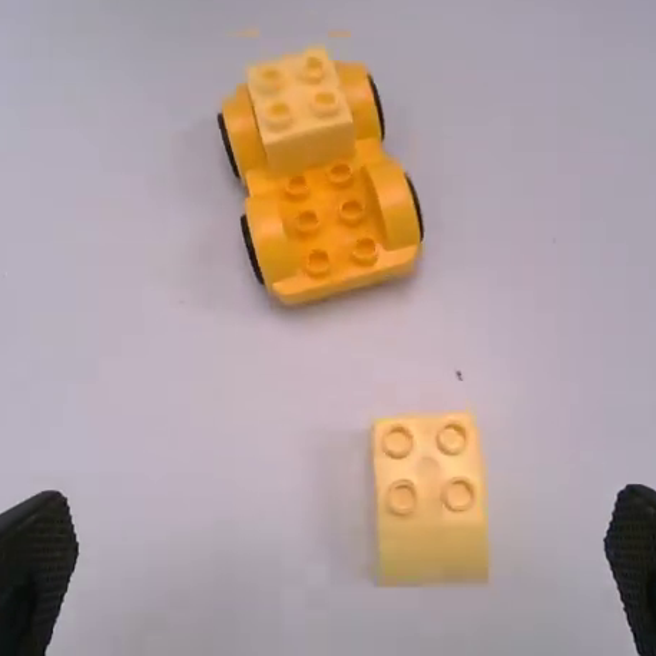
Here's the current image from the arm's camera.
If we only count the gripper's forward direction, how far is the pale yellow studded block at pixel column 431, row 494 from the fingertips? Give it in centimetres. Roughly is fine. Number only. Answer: 5
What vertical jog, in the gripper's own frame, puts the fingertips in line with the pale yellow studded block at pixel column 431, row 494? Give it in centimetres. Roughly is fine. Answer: down 4
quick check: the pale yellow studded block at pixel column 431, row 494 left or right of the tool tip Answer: right
